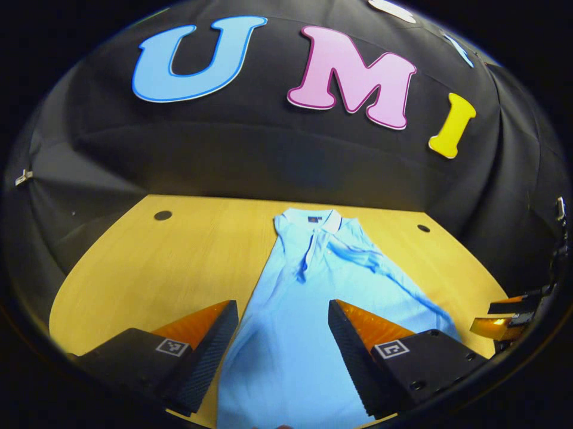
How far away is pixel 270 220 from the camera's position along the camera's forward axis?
0.468 m

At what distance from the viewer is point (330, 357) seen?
6.88 inches

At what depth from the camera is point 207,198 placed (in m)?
0.536

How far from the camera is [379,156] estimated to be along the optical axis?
1.553 feet

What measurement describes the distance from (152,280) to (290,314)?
23.3 cm

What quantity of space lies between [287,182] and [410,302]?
0.447 m

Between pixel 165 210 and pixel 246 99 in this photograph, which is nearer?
pixel 246 99

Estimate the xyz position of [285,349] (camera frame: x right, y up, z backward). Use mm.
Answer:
(-2, -191, -185)

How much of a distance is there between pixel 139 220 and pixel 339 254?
0.483 meters

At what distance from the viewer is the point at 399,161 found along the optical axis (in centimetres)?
48.6

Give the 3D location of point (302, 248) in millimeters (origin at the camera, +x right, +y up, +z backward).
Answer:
(32, -75, -372)

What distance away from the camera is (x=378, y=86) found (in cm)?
33.3

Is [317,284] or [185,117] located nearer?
[317,284]

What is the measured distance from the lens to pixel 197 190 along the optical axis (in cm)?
53.2

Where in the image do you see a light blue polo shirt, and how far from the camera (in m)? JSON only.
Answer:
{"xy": [316, 268], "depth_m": 0.324}

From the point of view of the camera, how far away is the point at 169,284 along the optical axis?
250 millimetres

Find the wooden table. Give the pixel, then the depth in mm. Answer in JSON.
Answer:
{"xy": [173, 256], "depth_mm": 308}

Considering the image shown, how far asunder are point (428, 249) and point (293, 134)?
491 mm

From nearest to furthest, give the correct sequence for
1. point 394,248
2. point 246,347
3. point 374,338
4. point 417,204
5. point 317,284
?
point 374,338
point 246,347
point 317,284
point 394,248
point 417,204
